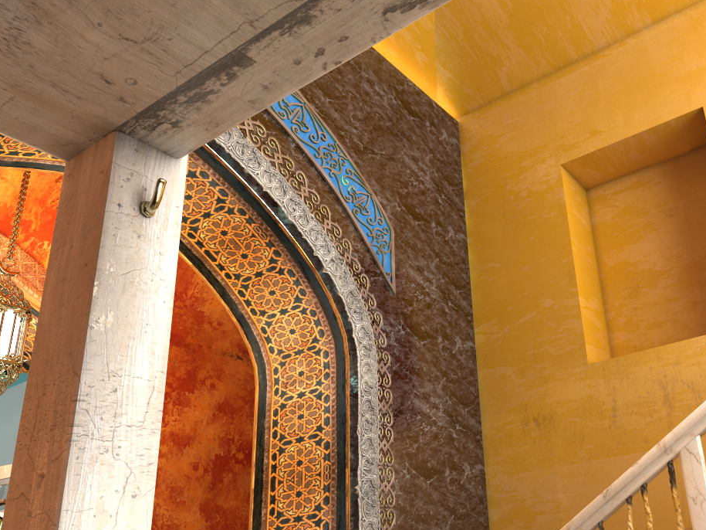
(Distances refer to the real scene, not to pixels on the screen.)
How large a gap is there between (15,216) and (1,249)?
2.55 ft

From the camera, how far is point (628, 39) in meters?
7.16

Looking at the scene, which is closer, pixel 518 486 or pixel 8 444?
pixel 518 486

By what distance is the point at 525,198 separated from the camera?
293 inches

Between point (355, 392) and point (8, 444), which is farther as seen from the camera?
point (8, 444)

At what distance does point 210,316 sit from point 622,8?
6042mm

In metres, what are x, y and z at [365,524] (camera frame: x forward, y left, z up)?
(5.04, -0.12, -2.00)

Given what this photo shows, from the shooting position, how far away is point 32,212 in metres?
7.31

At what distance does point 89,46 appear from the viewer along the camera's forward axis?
1.71m

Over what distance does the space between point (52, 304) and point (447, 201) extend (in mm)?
6190

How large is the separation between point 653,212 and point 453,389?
3028mm

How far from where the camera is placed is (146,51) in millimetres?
1716

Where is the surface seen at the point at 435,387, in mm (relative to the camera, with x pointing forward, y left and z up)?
(6449, -823, -1211)

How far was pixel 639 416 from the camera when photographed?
5.69 m

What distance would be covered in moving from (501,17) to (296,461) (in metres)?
5.11

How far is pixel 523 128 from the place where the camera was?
7.79 m

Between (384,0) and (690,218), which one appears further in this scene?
(690,218)

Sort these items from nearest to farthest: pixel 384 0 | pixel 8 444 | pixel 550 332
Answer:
pixel 384 0 → pixel 550 332 → pixel 8 444

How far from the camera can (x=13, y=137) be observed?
6.69ft

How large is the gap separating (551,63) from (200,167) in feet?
14.5

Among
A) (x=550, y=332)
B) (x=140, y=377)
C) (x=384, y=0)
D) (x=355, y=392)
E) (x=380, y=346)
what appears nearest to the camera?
(x=384, y=0)

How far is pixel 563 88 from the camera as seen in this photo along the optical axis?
24.8 feet

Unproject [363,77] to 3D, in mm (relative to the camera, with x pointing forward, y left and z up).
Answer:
(7135, -93, 1940)
